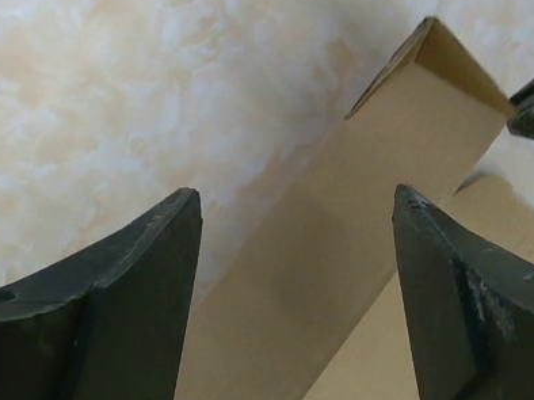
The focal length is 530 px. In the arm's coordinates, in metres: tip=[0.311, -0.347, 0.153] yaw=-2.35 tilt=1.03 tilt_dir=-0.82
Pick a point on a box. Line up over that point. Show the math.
Box: at (298, 369)
Where the gripper would land: (288, 204)
Gap right in the picture: about 0.003 m
Gap up in the picture: about -0.054 m
Picture right, in the arm's axes = (cos(yaw), sin(yaw)) = (cos(-2.35), sin(-2.35)) = (-0.703, -0.711)
Picture up, in the arm's axes = (-sin(yaw), cos(yaw)) = (0.711, -0.703)
Move = gap right * picture right + gap up * picture up = 0.003 * (-0.703, -0.711) + (-0.054) * (0.711, -0.703) = (-0.041, 0.036) m
Goal = tip + move = (0.311, -0.347) + (-0.041, 0.036) = (0.270, -0.311) m
Distance to move = sqrt((-0.041)^2 + 0.036^2) = 0.055 m
Lined up already (within 0.02 m)? 0.055 >= 0.02, so no
